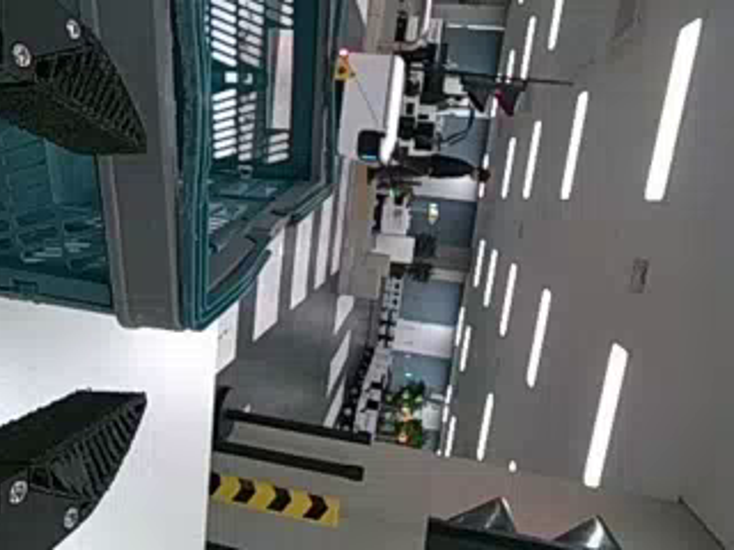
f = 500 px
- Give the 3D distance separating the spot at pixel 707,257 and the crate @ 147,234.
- It's about 361.7 centimeters.
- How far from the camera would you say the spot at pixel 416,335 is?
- Approximately 1145.4 centimeters.
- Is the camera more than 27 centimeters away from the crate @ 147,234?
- No
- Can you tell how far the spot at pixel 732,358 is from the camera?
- Roughly 278.5 centimeters.
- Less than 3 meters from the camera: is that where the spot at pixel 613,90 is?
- No
